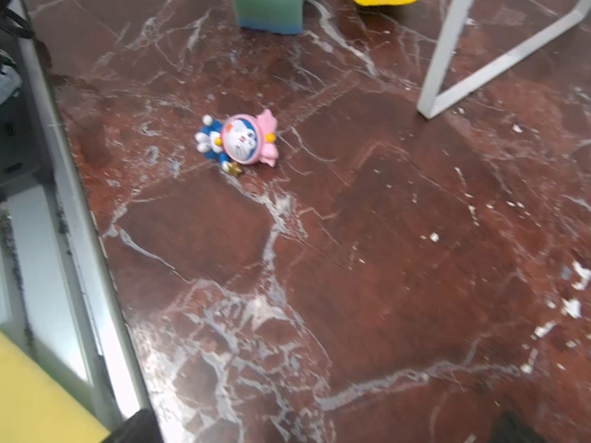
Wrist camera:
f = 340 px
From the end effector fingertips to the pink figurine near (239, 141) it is 16.4 cm.
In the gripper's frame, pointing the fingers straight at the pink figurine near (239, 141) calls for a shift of 4.8 cm to the left and 4.2 cm up.
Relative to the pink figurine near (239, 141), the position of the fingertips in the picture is lower.
